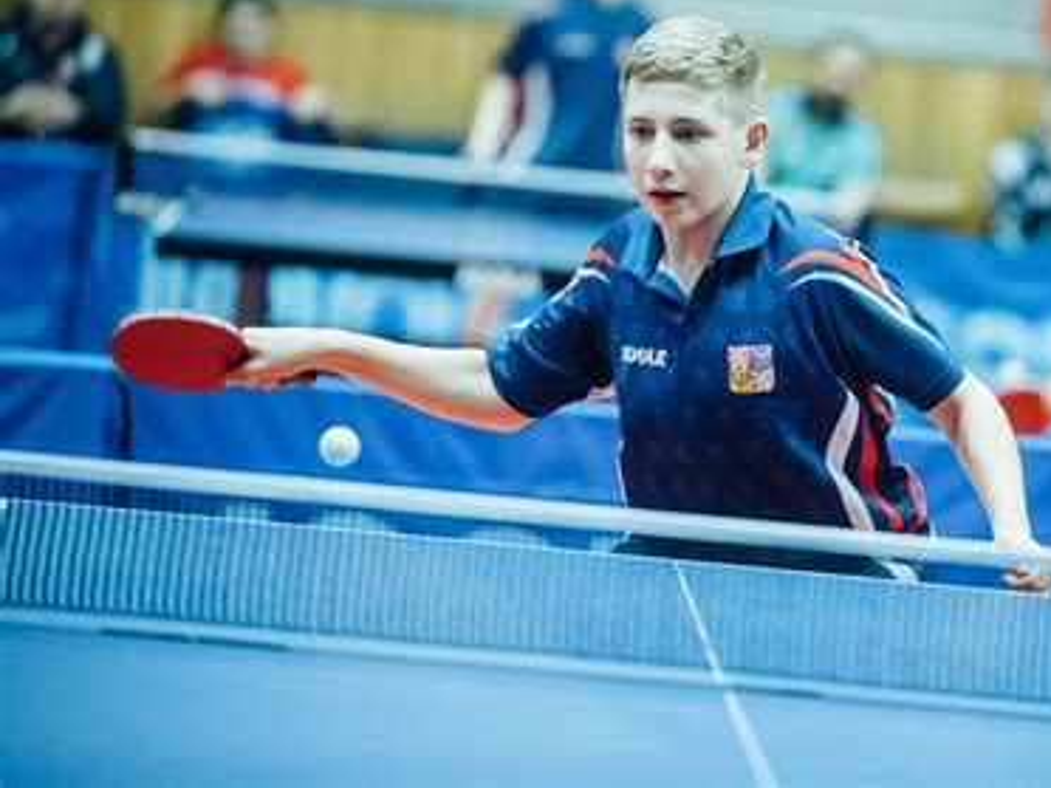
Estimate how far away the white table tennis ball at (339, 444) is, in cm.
738.5
